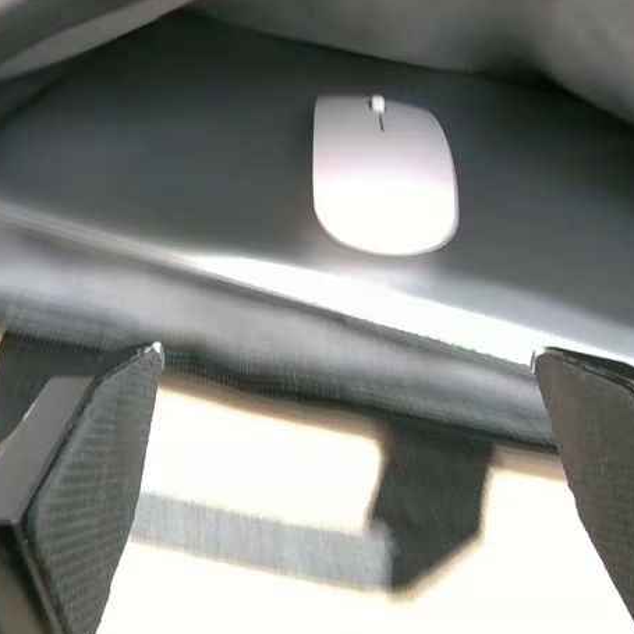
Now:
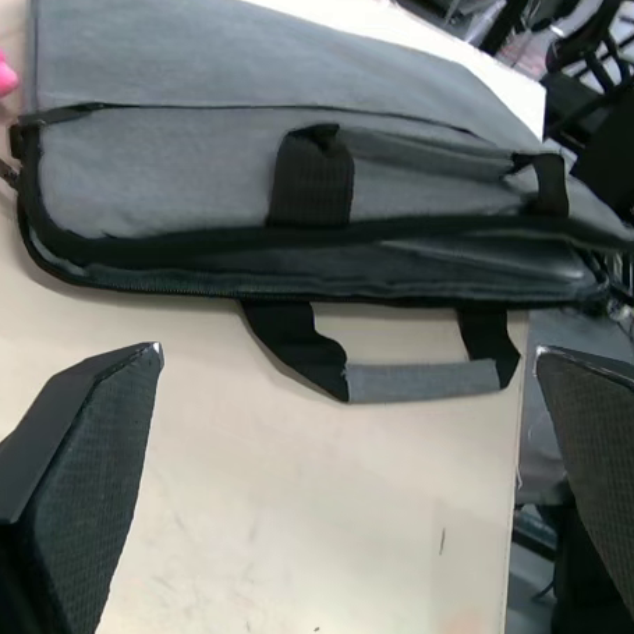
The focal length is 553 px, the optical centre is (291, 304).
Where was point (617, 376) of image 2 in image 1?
on the gripper
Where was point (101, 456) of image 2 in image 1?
on the gripper
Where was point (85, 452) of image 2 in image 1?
on the gripper
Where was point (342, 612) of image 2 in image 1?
out of view
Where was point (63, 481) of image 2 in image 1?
on the gripper
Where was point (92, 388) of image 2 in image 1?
on the gripper
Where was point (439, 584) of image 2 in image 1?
out of view
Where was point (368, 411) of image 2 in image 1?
out of view
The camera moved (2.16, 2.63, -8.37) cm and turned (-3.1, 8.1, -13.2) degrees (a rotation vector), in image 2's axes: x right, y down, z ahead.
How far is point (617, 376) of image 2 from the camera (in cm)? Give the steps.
Same point in image 1: it moves with the camera, so can't triangulate
Depth by eye: about 7.9 cm
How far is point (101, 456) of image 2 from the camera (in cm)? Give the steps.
Same point in image 1: it moves with the camera, so can't triangulate
Depth by eye: about 7.4 cm
